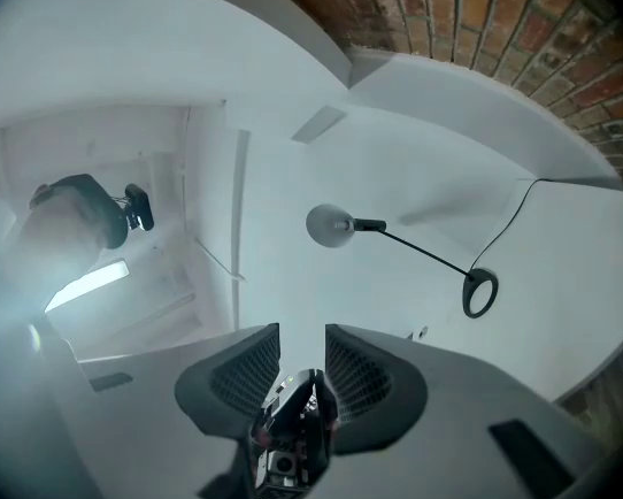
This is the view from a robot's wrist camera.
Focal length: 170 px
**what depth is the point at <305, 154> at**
Somewhere near 73.6 centimeters.

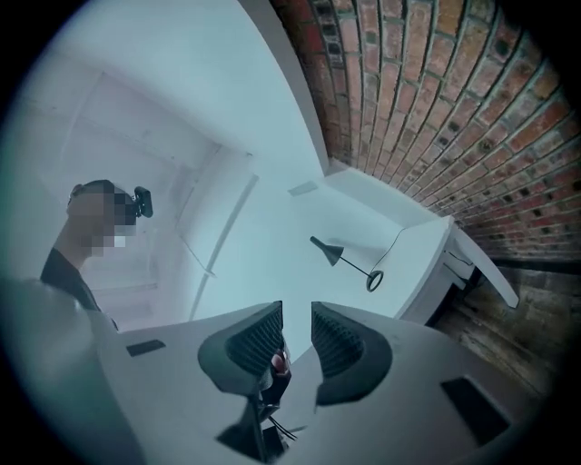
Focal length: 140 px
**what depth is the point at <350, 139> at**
Somewhere near 56.5 centimeters.

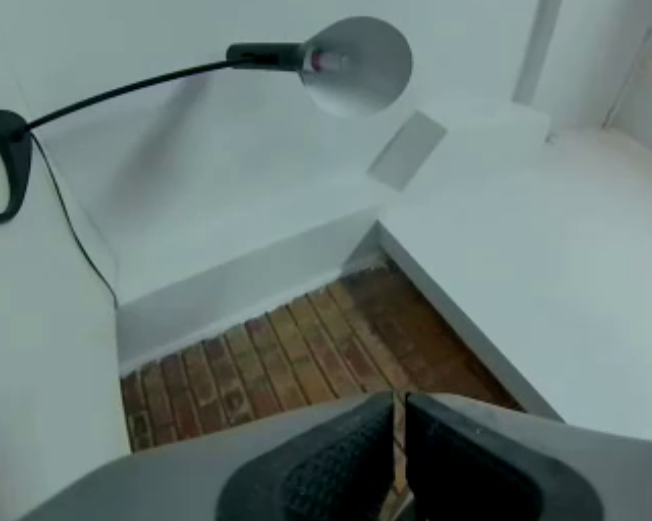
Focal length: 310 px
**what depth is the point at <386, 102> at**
Somewhere near 37.6 centimeters.

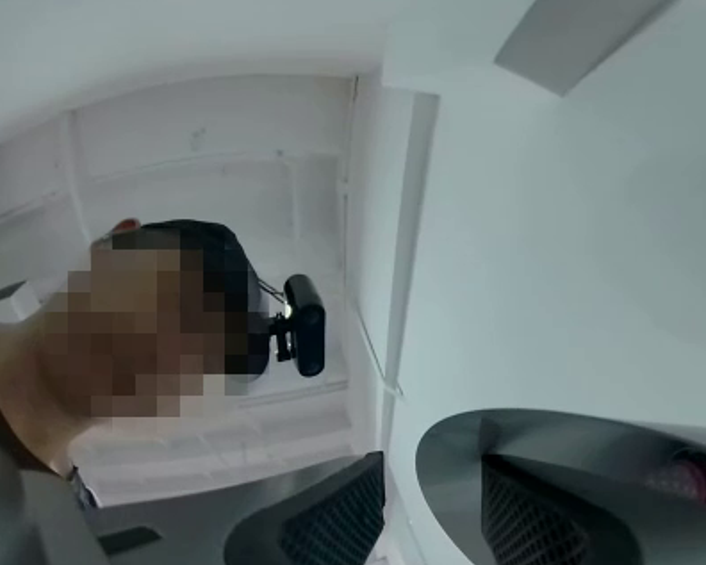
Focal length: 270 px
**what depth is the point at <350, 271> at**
Somewhere near 178.6 centimeters.

